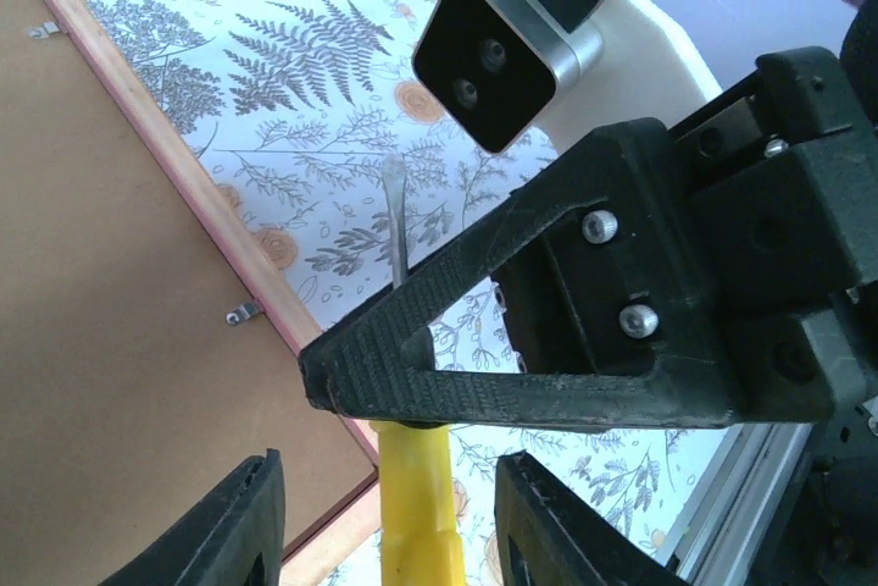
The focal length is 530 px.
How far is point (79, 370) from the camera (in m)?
0.224
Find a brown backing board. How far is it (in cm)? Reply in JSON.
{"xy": [70, 397], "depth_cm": 21.9}
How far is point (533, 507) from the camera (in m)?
0.071
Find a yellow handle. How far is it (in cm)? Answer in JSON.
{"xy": [421, 543], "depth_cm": 10.6}
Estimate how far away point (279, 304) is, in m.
0.261
